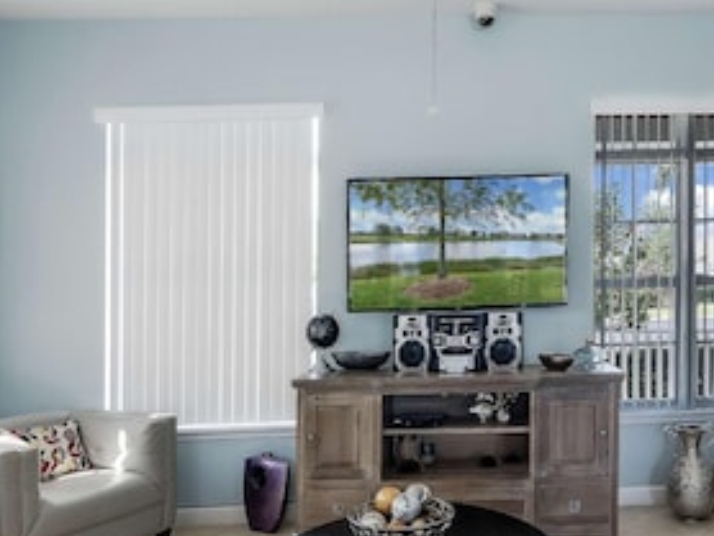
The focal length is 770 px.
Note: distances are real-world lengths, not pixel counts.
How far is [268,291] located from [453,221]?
1.15 m

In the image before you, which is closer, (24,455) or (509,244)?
(24,455)

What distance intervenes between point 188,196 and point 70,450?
1526 mm

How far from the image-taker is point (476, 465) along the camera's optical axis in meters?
4.13

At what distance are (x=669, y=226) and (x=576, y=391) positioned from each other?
4.24ft

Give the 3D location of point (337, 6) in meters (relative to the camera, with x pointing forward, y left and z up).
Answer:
(4.51, 0.06, 1.44)

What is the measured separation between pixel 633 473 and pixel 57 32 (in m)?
4.20

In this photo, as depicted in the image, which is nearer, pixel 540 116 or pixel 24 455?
pixel 24 455

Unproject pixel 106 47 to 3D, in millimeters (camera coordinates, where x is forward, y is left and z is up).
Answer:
(4870, 1356, 1230)

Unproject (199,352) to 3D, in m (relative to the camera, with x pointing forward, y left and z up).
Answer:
(4.70, 0.87, -0.51)

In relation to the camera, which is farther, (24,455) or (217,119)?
(217,119)

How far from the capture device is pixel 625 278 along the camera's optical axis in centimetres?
445

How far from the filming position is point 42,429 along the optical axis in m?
4.19

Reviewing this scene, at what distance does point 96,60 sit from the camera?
4.87 metres

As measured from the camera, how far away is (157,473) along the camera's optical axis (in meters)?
4.09

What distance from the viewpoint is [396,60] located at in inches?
182

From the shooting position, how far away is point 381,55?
4.64 metres

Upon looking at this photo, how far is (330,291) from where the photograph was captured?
4632mm

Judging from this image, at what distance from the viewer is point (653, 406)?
441 cm

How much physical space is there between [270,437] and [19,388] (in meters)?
1.43

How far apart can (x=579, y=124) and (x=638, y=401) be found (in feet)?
5.58
